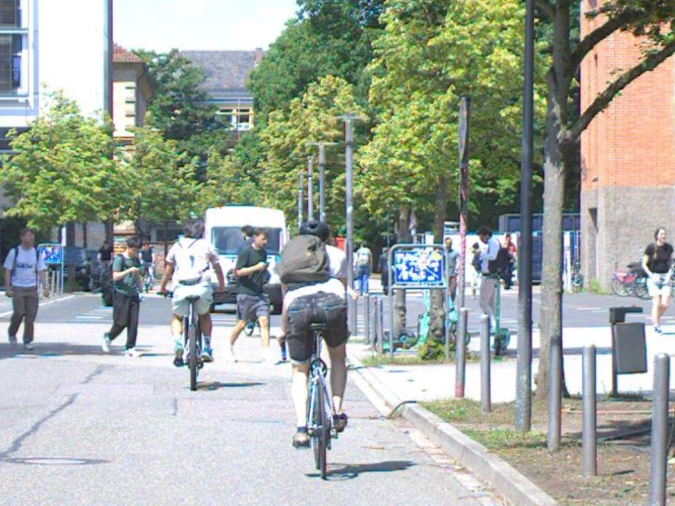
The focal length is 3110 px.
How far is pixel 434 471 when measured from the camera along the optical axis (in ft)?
69.0

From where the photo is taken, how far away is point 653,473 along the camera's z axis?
18.9 m

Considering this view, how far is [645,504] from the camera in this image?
56.3 ft

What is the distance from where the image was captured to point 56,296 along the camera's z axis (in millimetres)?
45526

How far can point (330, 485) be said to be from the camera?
19.9 m

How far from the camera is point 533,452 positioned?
21.0 m
